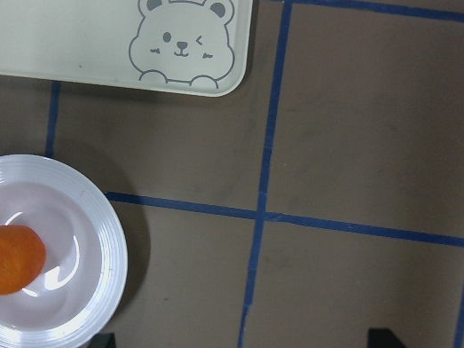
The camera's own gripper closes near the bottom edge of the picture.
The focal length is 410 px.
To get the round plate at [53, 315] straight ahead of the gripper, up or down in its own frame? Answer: Move down.
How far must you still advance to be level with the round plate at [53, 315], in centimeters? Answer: Close to 29.7 cm.
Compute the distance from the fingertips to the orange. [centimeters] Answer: 32.8 cm, roughly.
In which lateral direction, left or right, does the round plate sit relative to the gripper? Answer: Left, no doubt.
